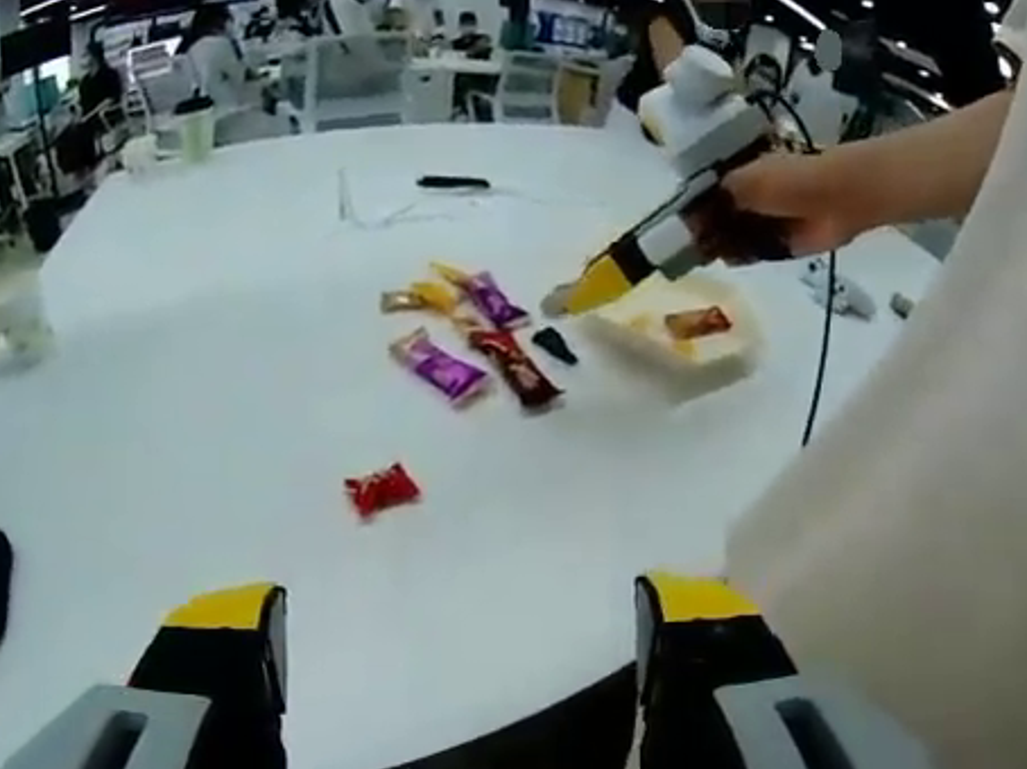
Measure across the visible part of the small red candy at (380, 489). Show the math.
Real span: about 3.5 cm
Edges: (350, 501), (410, 479)
Span in the image = sqrt((410 - 350)^2 + (501 - 479)^2) = 64 px
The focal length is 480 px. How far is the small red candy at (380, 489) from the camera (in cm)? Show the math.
Distance from the camera = focal length * real span / span in the image = 480 * 3.5 / 64 = 26.2 cm
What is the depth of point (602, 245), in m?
0.487
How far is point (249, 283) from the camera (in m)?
0.392
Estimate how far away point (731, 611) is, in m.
0.079
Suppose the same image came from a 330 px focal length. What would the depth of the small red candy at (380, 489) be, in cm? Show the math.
Distance from the camera = focal length * real span / span in the image = 330 * 3.5 / 64 = 18.0 cm
